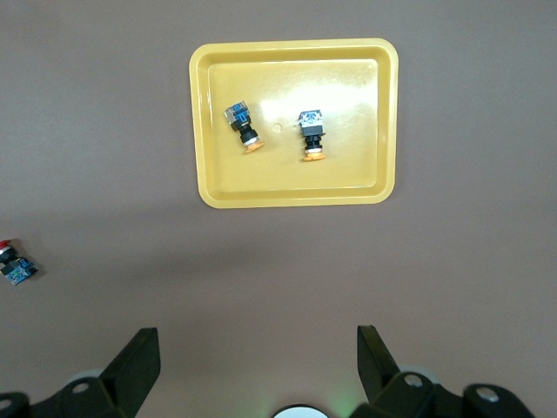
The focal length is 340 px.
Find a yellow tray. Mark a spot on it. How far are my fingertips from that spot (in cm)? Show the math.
Where the fingertips would meet: pixel (258, 333), depth ≈ 16.4 cm
Yellow tray: pixel (343, 77), depth ≈ 55.6 cm
Forward = object depth - fingertip depth = 55.6 - 16.4 = 39.2 cm
Right of the fingertips ≈ 11.5 cm
Down from the fingertips ≈ -27.9 cm
Distance = √(forward² + right² + down²) = √(39.2² + 11.5² + (-27.9)²) = 49.5 cm
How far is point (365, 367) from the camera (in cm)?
13.5
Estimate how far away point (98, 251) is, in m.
0.620
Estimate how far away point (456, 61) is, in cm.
54.8
